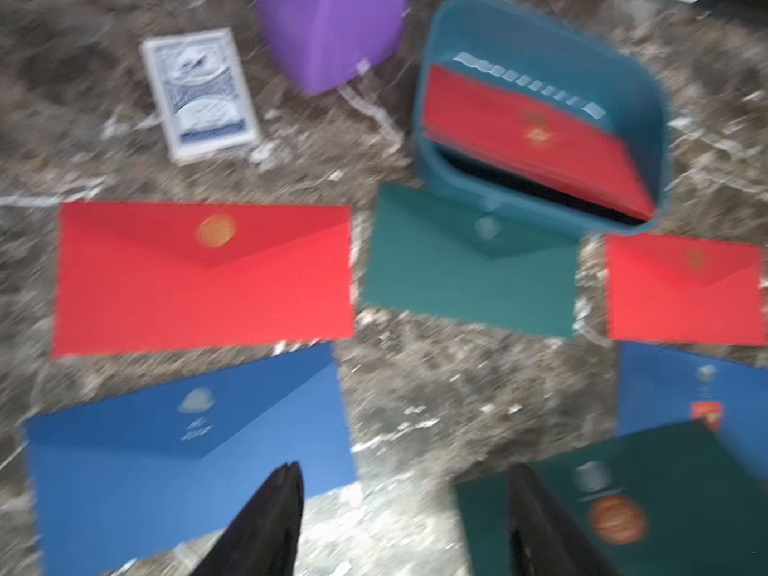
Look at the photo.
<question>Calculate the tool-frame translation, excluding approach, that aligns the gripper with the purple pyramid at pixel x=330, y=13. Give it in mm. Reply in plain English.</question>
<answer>Move 46 mm left and 119 mm up.</answer>
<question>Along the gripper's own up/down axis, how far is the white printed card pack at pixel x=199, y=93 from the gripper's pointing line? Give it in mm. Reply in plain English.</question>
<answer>Roughly 69 mm up.</answer>
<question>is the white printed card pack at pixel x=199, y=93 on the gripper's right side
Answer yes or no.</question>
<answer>no</answer>
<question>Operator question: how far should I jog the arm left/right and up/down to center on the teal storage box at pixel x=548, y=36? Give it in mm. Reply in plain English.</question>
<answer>I'd say 140 mm right and 110 mm up.</answer>
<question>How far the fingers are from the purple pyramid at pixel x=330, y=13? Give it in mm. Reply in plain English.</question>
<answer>284 mm in a straight line.</answer>
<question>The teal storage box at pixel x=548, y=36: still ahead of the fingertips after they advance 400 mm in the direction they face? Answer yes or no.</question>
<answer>no</answer>
